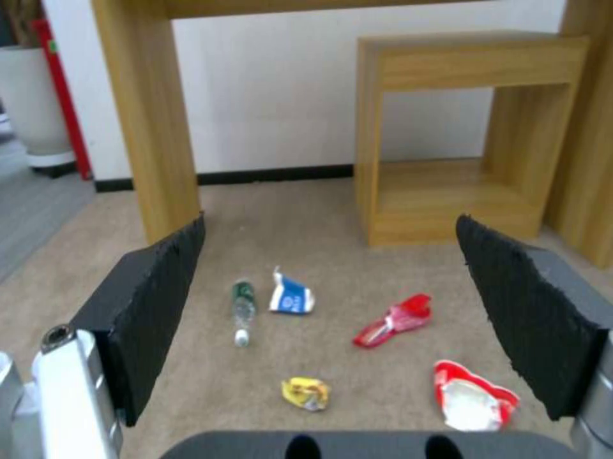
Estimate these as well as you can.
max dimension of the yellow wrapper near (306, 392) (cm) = 10.1
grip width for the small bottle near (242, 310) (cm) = 6.1
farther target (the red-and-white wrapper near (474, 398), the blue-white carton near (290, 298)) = blue-white carton
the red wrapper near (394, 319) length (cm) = 21.4
